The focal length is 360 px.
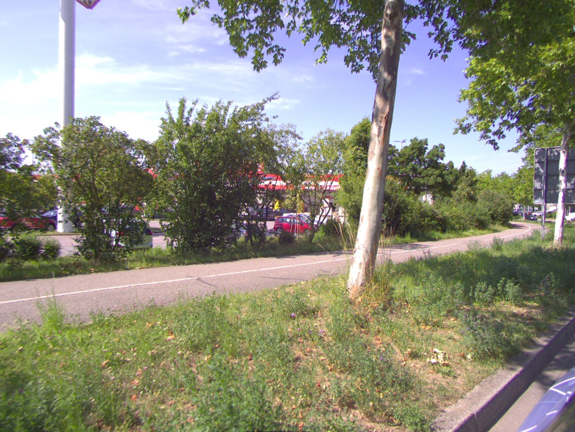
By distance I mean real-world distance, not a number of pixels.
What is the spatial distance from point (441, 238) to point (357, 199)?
5861 mm

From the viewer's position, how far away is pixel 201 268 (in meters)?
8.72

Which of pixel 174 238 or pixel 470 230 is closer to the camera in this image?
pixel 174 238

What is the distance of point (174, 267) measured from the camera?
9.00 metres

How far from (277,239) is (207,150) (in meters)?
4.46

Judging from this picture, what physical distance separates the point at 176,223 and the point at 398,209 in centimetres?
1218

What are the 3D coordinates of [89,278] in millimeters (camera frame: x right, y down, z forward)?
(-4062, 1231, 7188)

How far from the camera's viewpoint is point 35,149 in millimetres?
9153

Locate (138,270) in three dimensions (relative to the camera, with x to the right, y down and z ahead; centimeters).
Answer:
(-355, 124, 839)

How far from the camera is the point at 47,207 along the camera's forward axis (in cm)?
919

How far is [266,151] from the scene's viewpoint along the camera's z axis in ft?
43.9

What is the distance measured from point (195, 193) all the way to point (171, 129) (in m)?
2.10

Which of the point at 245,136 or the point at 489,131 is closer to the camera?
the point at 245,136

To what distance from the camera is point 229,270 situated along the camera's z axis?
8556 millimetres

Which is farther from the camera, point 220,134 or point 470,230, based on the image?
point 470,230

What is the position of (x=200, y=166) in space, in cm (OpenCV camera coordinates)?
(-275, -149, 1115)

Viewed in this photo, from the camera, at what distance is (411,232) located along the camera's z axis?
21.0 metres

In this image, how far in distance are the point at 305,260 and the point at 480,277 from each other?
472 centimetres

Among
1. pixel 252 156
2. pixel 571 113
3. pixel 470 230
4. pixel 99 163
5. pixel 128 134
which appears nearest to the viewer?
pixel 99 163

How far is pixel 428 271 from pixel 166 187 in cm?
763

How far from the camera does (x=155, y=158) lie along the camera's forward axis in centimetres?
1033

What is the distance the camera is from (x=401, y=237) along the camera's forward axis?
61.7 ft

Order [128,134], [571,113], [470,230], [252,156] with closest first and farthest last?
[128,134] → [252,156] → [571,113] → [470,230]
